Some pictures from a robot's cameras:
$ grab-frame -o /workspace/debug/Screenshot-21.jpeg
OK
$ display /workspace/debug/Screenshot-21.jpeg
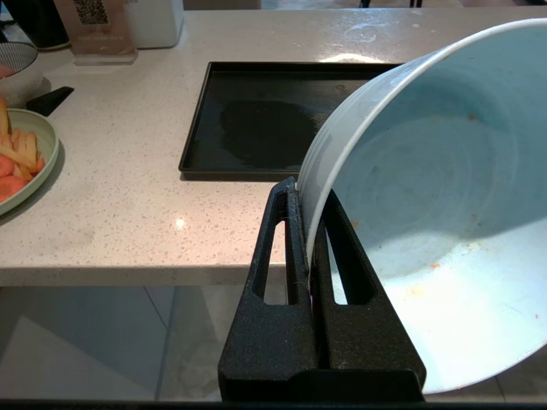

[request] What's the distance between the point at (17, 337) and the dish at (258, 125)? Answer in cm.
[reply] 38.3
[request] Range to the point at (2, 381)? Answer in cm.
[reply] 39.7
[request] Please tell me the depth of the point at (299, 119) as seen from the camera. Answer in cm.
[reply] 48.6
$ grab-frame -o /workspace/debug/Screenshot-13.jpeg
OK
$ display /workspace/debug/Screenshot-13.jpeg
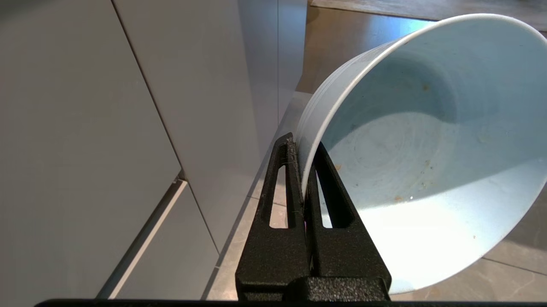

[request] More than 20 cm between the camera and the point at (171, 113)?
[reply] Yes
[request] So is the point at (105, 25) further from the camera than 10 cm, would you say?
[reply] Yes
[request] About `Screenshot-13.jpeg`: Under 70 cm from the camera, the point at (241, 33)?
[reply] Yes
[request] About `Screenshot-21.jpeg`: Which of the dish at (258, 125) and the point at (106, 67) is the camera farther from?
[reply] point at (106, 67)
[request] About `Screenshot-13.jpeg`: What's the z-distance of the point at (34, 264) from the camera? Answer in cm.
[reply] 22.7
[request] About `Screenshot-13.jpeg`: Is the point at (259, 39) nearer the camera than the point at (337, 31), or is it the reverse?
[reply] point at (259, 39)
